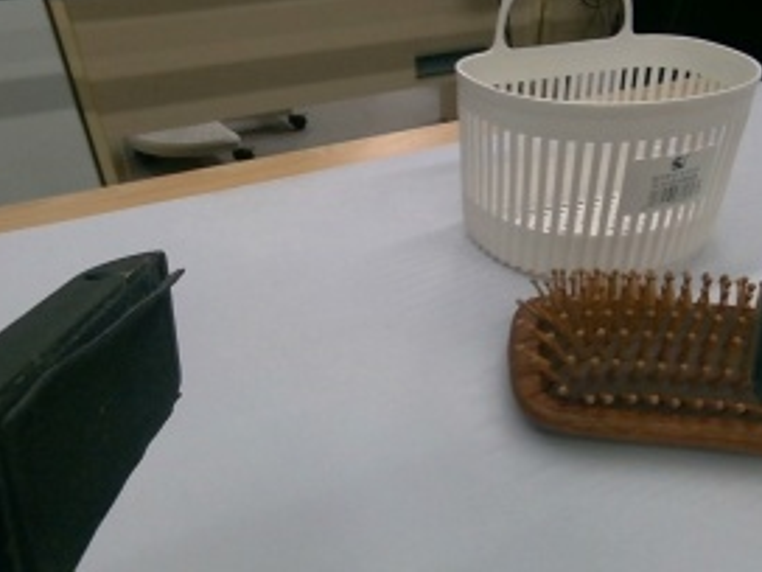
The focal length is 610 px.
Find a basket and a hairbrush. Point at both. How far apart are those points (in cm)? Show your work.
Basket: pixel (606, 158), depth ≈ 28.2 cm
Hairbrush: pixel (631, 354), depth ≈ 24.4 cm
Gap in the image plane ≈ 8.4 cm
Depth gap = 28.2 − 24.4 = 3.8 cm
Straight-line distance = √(gap in the image plane² + depth gap²) = √(8.4² + 3.8²) = 9.2 cm
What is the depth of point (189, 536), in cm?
20.5
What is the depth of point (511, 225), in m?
0.321
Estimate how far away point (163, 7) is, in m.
1.289
